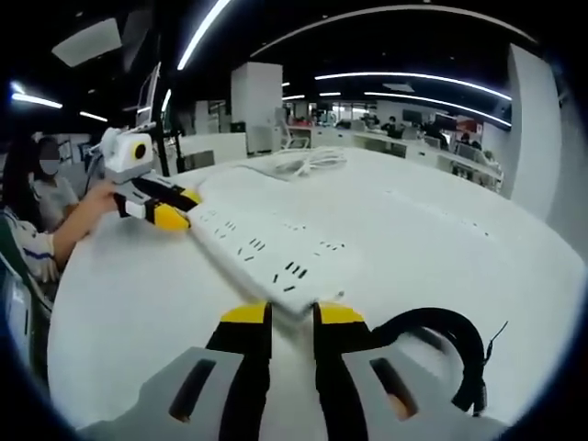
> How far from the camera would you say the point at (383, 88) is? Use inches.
161.7 in.
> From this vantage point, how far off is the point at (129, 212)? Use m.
0.200 m.
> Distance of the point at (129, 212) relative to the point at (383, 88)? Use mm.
6067 mm.
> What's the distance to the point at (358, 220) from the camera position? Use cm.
27.0 cm.
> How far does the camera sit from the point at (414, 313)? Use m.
0.103 m.
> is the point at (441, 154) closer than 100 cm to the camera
No.
